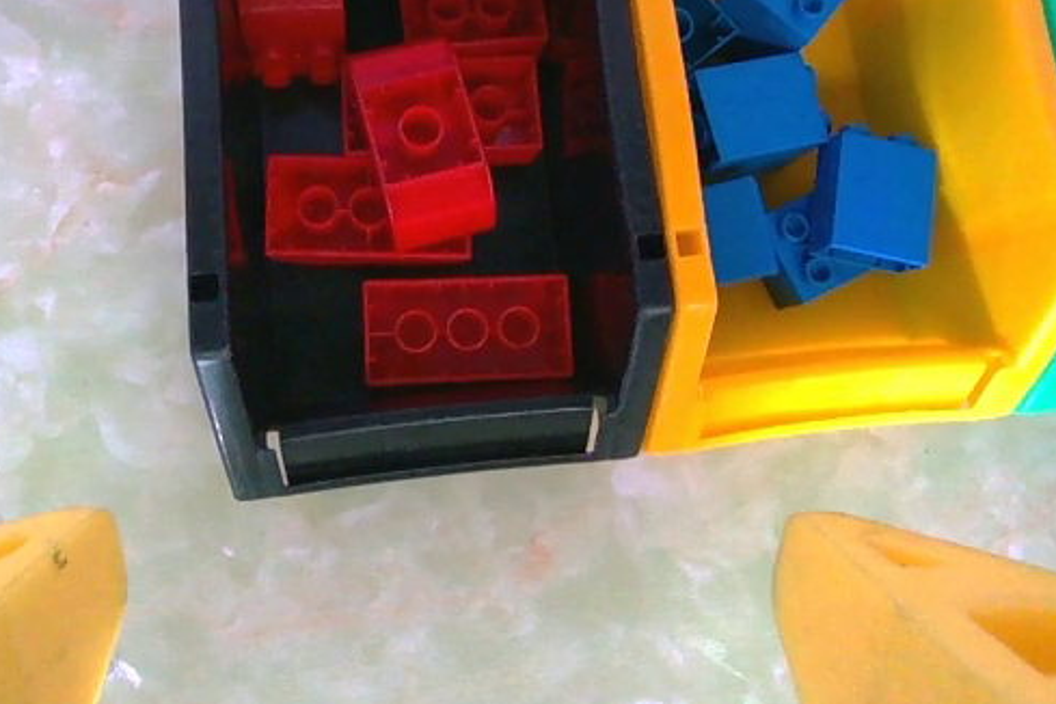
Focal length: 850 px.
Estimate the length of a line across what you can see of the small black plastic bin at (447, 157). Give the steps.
Actual span ≈ 11.8 cm
Edges: (186, 167), (648, 151)
Span in pixels = √((648 - 186)² + (167 - 151)²) = 462 px
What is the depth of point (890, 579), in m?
0.073
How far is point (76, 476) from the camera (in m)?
0.269
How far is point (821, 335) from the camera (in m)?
0.293
